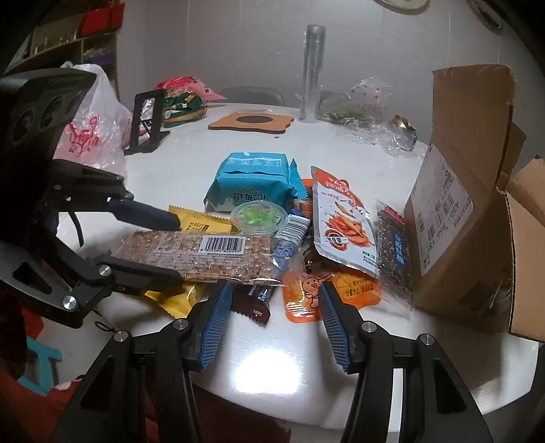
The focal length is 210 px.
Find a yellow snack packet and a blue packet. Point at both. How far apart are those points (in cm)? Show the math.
Yellow snack packet: pixel (191, 220), depth: about 17.0 cm
Blue packet: pixel (247, 176), depth: about 18.5 cm
Offset across the image: about 6.1 cm
Depth offset = 18.5 - 17.0 = 1.5 cm
Total distance = sqrt(offset across the image^2 + depth offset^2) = sqrt(6.1^2 + 1.5^2) = 6.3 cm
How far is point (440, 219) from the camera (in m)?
0.120
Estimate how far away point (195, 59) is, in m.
0.949
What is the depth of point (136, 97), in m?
0.315
